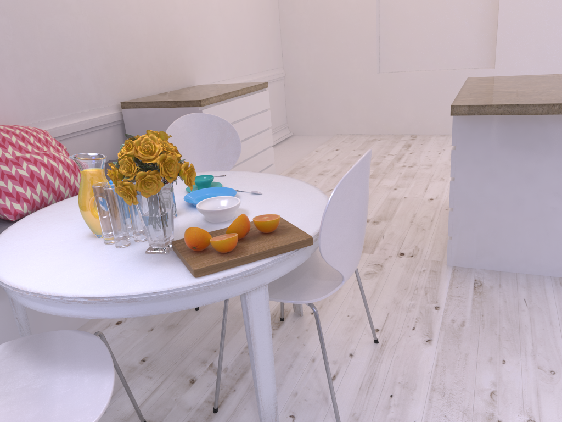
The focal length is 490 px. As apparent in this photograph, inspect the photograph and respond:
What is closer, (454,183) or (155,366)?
(155,366)

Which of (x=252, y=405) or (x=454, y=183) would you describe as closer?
(x=252, y=405)

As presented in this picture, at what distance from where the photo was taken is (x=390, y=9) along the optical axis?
17.7ft

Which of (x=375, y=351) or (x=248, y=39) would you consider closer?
(x=375, y=351)

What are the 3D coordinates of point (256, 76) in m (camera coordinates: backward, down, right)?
(-5.30, -1.46, -0.27)

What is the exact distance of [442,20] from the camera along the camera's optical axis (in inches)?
206

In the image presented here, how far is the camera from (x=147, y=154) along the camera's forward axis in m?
1.26

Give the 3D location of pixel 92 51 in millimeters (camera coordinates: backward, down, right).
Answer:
(-3165, -1037, -1226)

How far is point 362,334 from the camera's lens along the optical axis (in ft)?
6.61

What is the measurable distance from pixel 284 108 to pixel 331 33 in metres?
1.05

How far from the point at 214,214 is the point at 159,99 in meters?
2.02

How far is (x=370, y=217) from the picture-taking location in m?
3.26

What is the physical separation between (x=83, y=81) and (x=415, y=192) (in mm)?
2450

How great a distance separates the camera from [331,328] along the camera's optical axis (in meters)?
2.07

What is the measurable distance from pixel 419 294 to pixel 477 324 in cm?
32

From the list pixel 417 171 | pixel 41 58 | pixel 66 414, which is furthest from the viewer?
pixel 417 171

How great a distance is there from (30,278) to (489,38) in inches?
203

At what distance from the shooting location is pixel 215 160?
104 inches

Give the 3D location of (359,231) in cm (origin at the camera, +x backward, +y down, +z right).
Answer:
(-149, 6, 24)

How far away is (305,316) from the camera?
218 cm

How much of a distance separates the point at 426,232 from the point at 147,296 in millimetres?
2149

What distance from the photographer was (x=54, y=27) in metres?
2.89

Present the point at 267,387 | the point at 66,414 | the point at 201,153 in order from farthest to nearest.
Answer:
the point at 201,153, the point at 267,387, the point at 66,414
